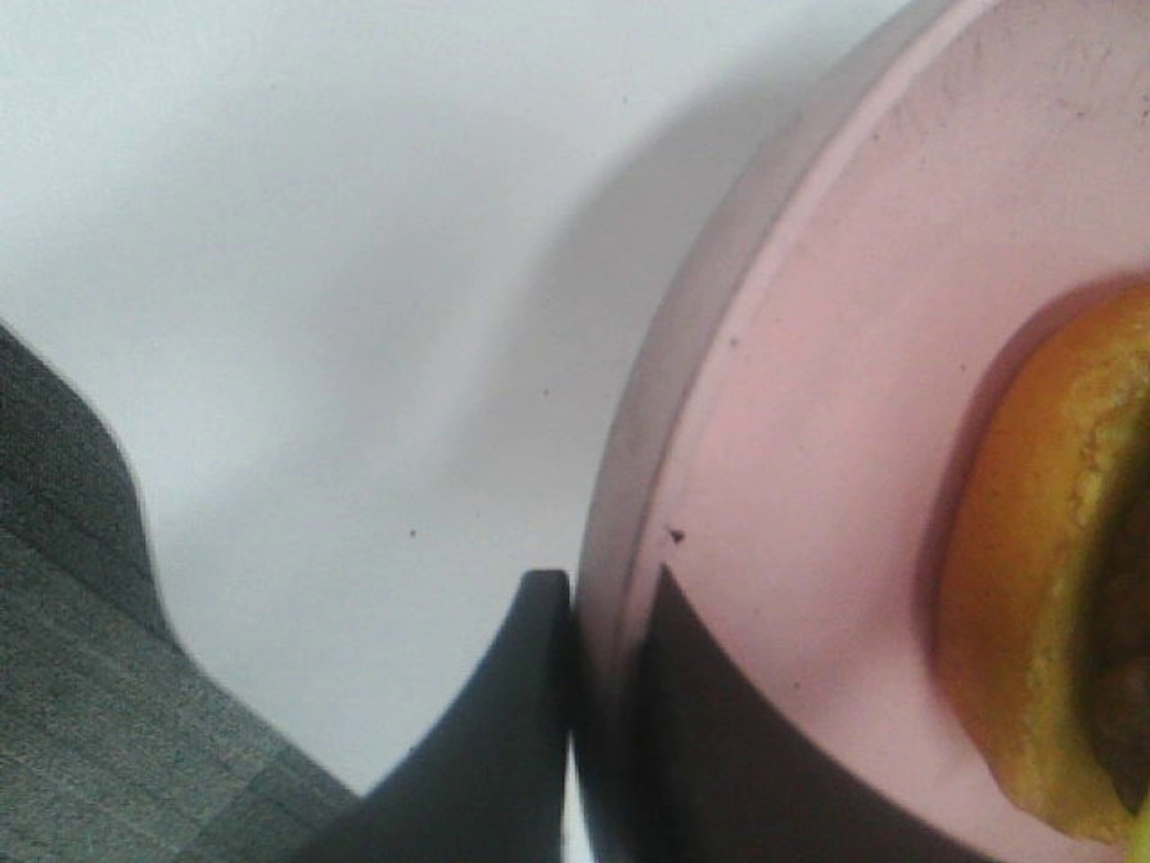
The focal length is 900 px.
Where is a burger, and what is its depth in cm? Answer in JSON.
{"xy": [1043, 594], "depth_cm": 13.1}
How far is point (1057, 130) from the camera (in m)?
0.126
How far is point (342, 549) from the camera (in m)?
0.191
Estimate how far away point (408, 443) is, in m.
0.191
